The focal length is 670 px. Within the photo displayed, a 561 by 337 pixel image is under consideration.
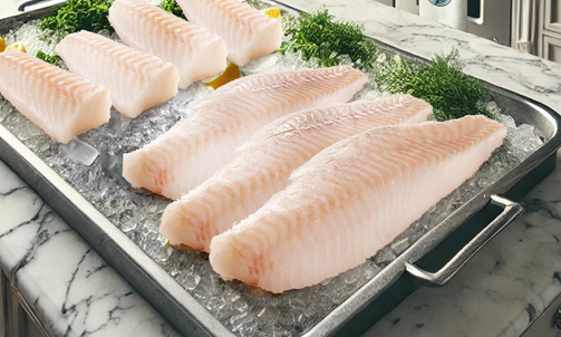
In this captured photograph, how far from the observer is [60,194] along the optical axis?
34.7 inches

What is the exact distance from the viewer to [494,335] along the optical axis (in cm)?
78

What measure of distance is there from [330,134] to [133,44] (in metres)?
0.57

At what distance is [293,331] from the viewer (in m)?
0.72

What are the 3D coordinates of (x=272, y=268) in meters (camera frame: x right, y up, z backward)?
(-0.01, -0.11, -0.75)

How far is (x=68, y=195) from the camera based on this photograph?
867 mm

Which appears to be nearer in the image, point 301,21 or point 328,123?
point 328,123

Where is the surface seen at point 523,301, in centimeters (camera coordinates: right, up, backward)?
(29, -16, -82)

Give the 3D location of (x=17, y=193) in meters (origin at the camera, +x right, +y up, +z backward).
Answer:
(-0.40, -0.04, -1.00)

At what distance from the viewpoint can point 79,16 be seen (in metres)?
1.43

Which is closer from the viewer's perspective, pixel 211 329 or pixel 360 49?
pixel 211 329

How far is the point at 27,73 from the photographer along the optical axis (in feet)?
3.78

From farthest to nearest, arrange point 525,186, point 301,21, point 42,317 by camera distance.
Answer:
point 301,21
point 525,186
point 42,317

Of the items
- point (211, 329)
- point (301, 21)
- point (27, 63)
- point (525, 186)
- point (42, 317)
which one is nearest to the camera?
point (211, 329)

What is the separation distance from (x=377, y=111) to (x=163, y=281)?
48 centimetres

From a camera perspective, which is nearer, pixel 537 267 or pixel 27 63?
pixel 537 267

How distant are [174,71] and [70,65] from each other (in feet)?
0.78

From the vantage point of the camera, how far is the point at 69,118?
1.06 meters

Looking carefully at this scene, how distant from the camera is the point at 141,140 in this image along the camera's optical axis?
1095mm

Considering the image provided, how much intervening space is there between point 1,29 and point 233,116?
26.6 inches

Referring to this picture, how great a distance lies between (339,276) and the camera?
0.81 meters

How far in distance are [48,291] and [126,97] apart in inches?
17.6

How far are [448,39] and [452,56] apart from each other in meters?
0.19
